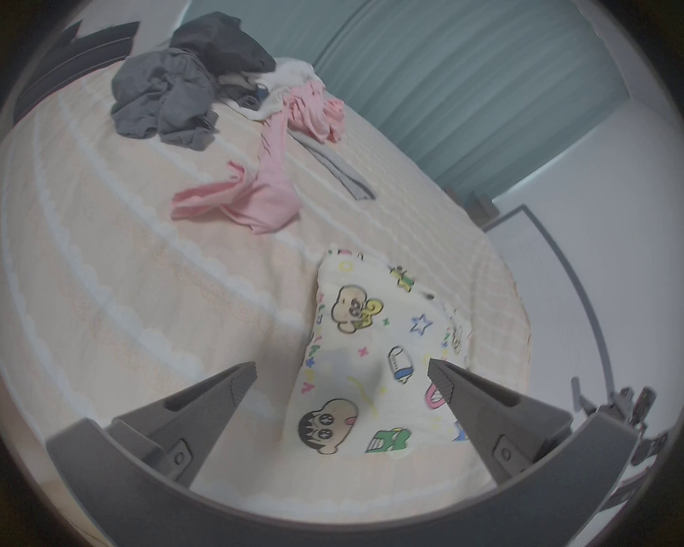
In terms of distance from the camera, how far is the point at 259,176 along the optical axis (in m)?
0.21

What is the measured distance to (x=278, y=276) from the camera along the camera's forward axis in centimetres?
17.6

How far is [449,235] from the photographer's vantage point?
63.6 centimetres

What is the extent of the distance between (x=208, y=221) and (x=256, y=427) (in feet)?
0.60

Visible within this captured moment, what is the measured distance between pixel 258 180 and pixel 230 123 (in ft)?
0.68

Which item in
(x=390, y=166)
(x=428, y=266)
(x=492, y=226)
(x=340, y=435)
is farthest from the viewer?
(x=492, y=226)

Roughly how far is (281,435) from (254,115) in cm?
46.7

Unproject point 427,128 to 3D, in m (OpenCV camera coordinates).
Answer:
(0.604, -1.025, 1.015)

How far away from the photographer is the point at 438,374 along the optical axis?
7.9cm

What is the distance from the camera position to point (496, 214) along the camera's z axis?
1.14m

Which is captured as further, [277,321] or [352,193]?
[352,193]

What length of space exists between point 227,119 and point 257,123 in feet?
0.19

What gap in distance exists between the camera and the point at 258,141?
25.0 centimetres

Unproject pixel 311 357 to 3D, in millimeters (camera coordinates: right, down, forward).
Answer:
(-23, 65, 134)

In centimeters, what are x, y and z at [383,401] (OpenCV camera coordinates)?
(3.4, 10.5, 13.0)

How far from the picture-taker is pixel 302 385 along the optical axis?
0.12 metres

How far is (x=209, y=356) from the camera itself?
0.358 ft

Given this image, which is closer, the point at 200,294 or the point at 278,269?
the point at 200,294

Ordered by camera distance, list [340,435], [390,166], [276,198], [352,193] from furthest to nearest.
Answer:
[390,166] > [352,193] > [276,198] > [340,435]

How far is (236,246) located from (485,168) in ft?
6.00

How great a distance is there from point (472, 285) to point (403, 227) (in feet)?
1.16

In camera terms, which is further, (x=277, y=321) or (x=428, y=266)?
(x=428, y=266)

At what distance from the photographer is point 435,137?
104.6 centimetres
